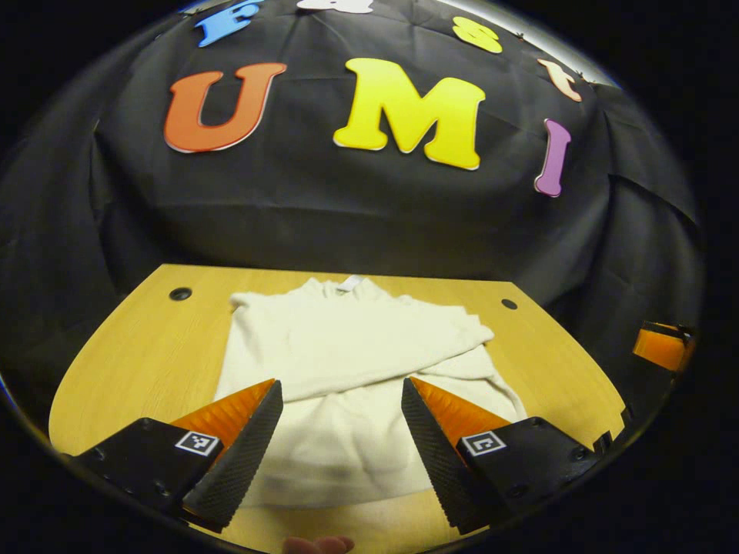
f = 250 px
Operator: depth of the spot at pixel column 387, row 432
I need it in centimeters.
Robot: The spot at pixel column 387, row 432 sits 23 centimeters from the camera.
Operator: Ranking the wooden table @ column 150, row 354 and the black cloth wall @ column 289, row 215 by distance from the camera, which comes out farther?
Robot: Ranking the wooden table @ column 150, row 354 and the black cloth wall @ column 289, row 215 by depth, the farther comes out as the black cloth wall.
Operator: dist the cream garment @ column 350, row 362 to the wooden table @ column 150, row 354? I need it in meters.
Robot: A straight line from the cream garment @ column 350, row 362 to the wooden table @ column 150, row 354 would be 0.32 meters long.
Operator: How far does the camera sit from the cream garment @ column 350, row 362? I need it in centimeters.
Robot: From the lens, the cream garment @ column 350, row 362 is about 32 centimeters away.
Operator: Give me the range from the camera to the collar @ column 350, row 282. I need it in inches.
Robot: In this image, the depth of the collar @ column 350, row 282 is roughly 23 inches.
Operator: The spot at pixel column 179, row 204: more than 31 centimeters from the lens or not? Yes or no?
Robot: Yes.
